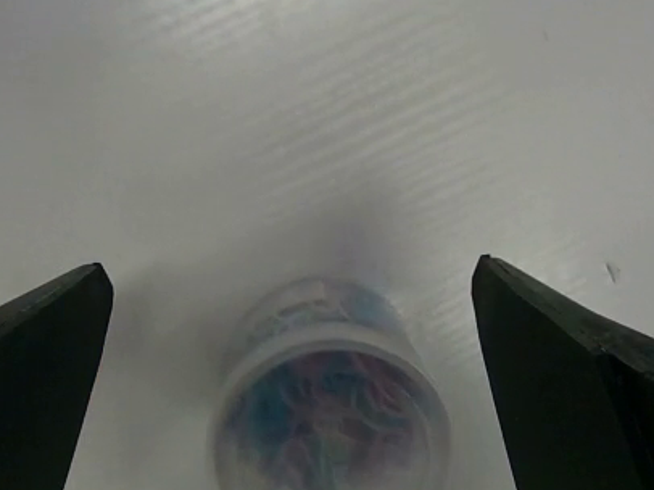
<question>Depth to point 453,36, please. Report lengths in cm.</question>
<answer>It's 19.0 cm away.</answer>
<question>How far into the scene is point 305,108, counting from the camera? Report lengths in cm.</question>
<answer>Roughly 19.1 cm.</answer>
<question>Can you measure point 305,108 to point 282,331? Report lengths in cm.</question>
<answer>That's roughly 6.6 cm.</answer>
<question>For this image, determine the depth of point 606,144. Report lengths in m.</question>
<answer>Approximately 0.199 m.</answer>
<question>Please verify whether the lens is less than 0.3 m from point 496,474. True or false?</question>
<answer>true</answer>
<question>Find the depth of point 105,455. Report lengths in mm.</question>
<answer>About 206 mm.</answer>
